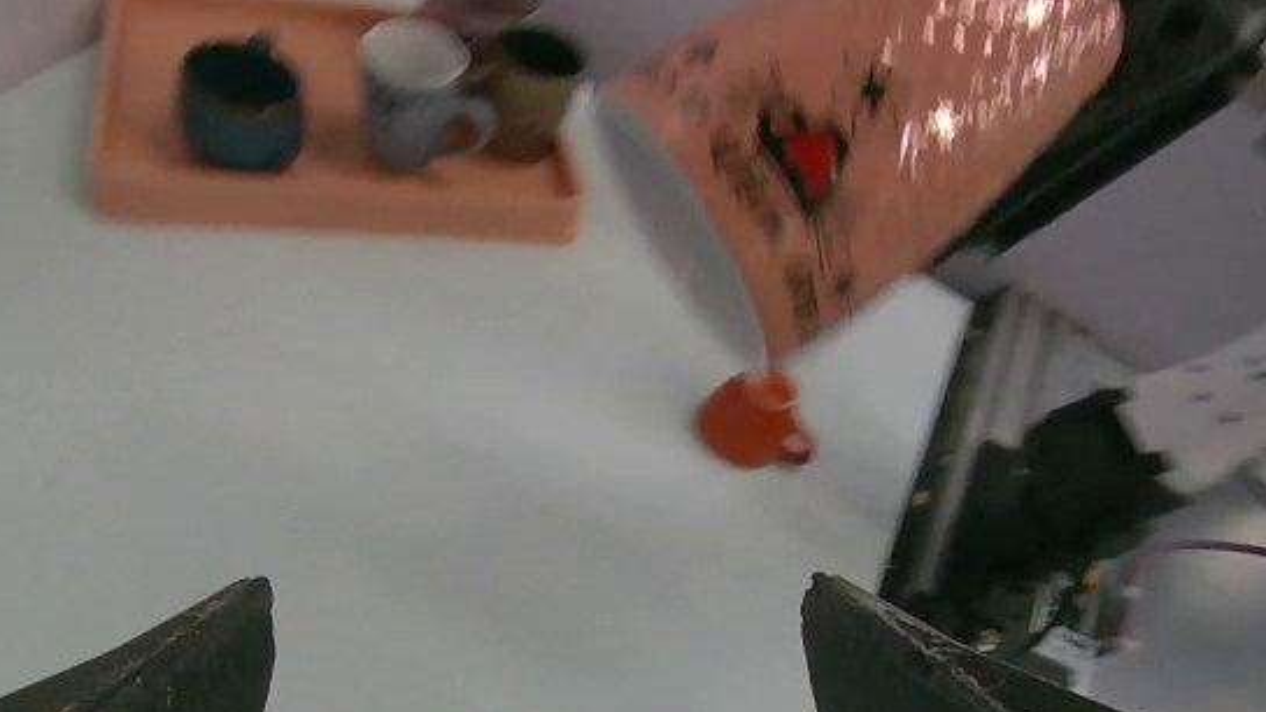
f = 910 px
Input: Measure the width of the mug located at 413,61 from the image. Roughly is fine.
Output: 0.07 metres.
